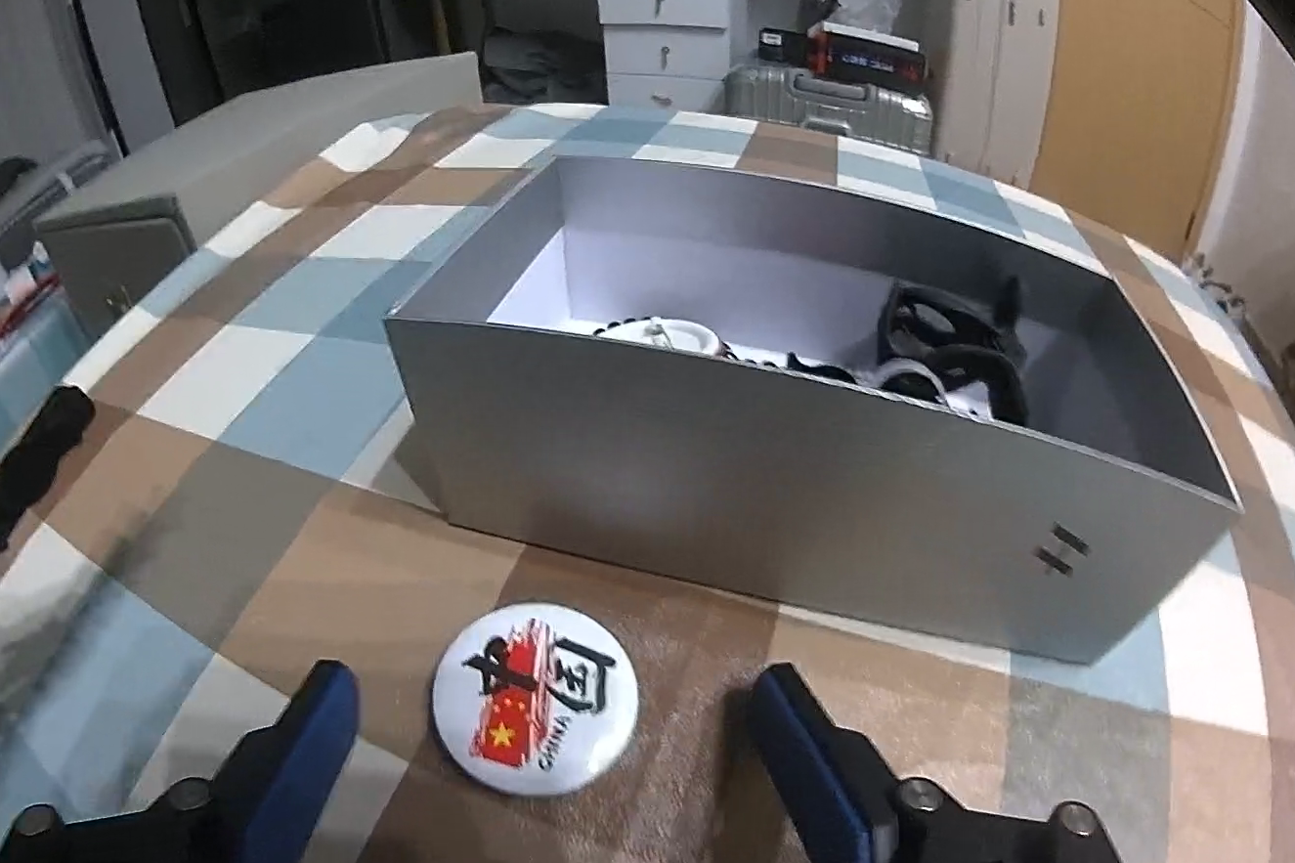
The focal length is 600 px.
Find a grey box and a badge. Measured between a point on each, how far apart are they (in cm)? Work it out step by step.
Grey box: at (836, 503), depth ≈ 10.4 cm
Badge: at (536, 699), depth ≈ 11.8 cm
Offset in the image plane ≈ 6.9 cm
Depth offset = 11.8 − 10.4 = 1.4 cm
Total distance = √(offset in the image plane² + depth offset²) = √(6.9² + 1.4²) = 7.0 cm
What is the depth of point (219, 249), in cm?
30.6
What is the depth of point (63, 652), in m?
0.138
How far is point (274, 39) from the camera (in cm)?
145.1
